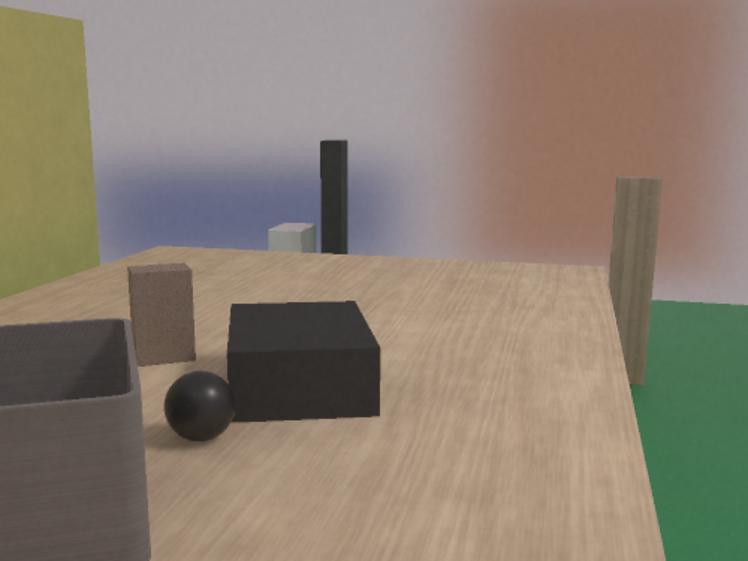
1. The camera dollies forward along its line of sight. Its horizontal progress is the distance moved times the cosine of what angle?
12°
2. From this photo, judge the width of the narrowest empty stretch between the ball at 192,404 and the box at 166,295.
22.0 centimeters
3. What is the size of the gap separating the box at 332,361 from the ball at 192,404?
1.2 centimeters
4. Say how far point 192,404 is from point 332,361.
15.2 centimeters
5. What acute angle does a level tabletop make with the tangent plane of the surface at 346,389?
90°
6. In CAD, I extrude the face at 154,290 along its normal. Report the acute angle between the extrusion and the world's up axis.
90°
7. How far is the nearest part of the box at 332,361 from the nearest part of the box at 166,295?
4.7 centimeters
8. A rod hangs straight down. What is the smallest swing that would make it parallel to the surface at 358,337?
90°
